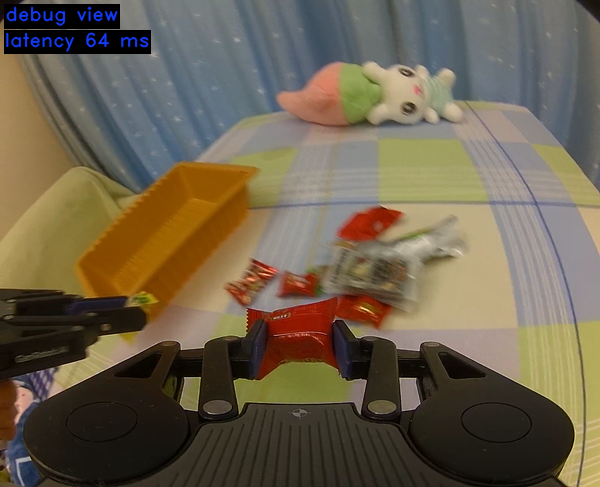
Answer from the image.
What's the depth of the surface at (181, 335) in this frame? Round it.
approximately 29 centimeters

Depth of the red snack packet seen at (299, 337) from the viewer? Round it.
approximately 13 centimeters

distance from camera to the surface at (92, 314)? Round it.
approximately 15 centimeters

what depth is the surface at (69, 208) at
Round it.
approximately 90 centimeters

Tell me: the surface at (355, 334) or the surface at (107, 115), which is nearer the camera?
the surface at (355, 334)

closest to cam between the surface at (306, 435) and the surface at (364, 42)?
the surface at (306, 435)

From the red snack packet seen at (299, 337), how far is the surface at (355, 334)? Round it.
approximately 12 centimeters

